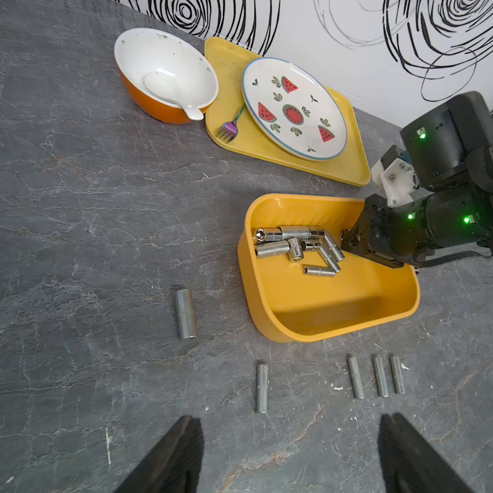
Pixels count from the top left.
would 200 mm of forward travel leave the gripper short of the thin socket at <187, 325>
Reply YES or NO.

NO

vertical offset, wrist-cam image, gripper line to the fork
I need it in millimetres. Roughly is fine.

up 56 mm

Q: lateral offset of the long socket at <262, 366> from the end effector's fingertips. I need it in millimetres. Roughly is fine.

left 29 mm

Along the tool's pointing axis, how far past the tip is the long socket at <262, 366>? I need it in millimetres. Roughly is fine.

around 172 mm

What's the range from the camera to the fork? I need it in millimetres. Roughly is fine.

around 425 mm

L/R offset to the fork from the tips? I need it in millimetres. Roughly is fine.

left 90 mm

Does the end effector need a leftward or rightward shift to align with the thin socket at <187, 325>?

left

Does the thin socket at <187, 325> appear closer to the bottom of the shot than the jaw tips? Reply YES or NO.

NO

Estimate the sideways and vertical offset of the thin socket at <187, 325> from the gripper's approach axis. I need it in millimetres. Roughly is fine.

left 102 mm / down 95 mm

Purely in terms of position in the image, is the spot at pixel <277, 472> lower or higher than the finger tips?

lower

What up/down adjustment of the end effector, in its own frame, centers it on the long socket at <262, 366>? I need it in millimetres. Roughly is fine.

down 148 mm

